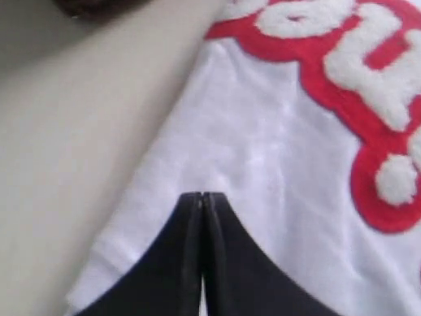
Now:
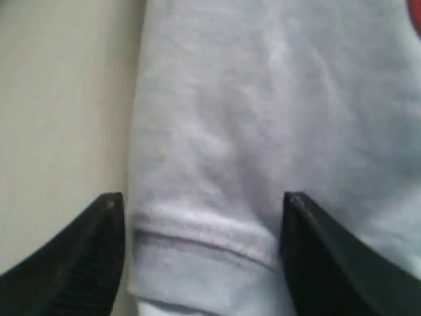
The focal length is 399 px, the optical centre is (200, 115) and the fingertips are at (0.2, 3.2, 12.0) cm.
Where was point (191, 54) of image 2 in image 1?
[194, 139]
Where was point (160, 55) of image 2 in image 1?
[174, 131]
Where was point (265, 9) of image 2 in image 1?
[257, 129]
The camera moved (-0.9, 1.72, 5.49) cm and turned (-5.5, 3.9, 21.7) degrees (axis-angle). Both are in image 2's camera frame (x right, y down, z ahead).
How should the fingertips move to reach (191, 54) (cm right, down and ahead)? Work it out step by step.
In image 1: (194, 139)
Lens distortion: small
Corrected for the turn = (194, 139) rotated by (5.5, -3.9, -21.7) degrees = (170, 107)
Parallax in y = 107 − 54 = 53 px
Pixels from centre = 107 − 115 = -8 px
Depth = (focal length × move down − pixels from centre × move ahead) ÷ parallax = (399 × 1.72 − (-8) × 5.49) ÷ 53 = (686.28 − (-43.92)) ÷ 53 = 730.2 ÷ 53 = 13.8 cm
Right of the camera = (x − centre x) × depth ÷ focal length = (191 − 200) × 13.8 ÷ 399 = -0.3 cm
Down from the camera = (y − centre y) × depth ÷ focal length = (54 − 115) × 13.8 ÷ 399 = -2.1 cm
From the fingertips = (right, down, depth) − fingertips = (-0.3, -2.1, 13.8) − (0.2, 3.2, 12.0) = (-0.5, -5.3, 1.8) cm
Between the fingers? no
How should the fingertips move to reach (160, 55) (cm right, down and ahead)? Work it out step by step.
In image 1: (174, 131)
Lens distortion: small
Corrected for the turn = (174, 131) rotated by (5.5, -3.9, -21.7) degrees = (148, 107)
Parallax in y = 107 − 55 = 52 px
Pixels from centre = 107 − 115 = -8 px
Depth = (focal length × move down − pixels from centre × move ahead) ÷ parallax = (399 × 1.72 − (-8) × 5.49) ÷ 52 = (686.28 − (-43.92)) ÷ 52 = 730.2 ÷ 52 = 14.0 cm
Right of the camera = (x − centre x) × depth ÷ focal length = (160 − 200) × 14.0 ÷ 399 = -1.4 cm
Down from the camera = (y − centre y) × depth ÷ focal length = (55 − 115) × 14.0 ÷ 399 = -2.1 cm
From the fingertips = (right, down, depth) − fingertips = (-1.4, -2.1, 14.0) − (0.2, 3.2, 12.0) = (-1.6, -5.3, 2.0) cm
Between the fingers? no
